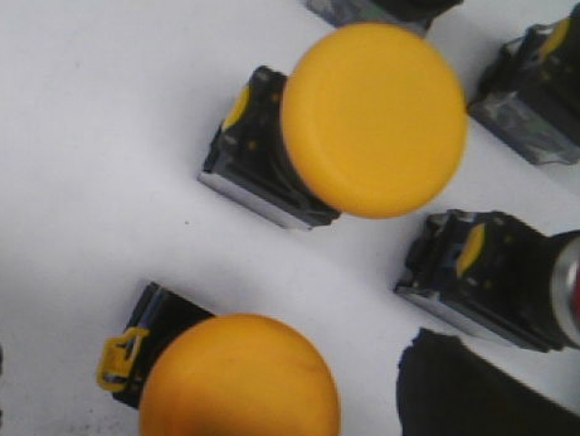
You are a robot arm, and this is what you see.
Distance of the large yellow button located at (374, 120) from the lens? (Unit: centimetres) It's about 11.9cm away.
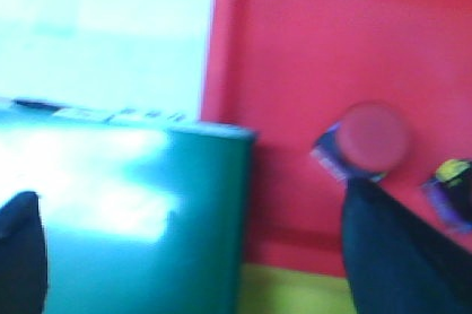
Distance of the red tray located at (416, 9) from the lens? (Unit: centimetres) It's about 38.6cm away.
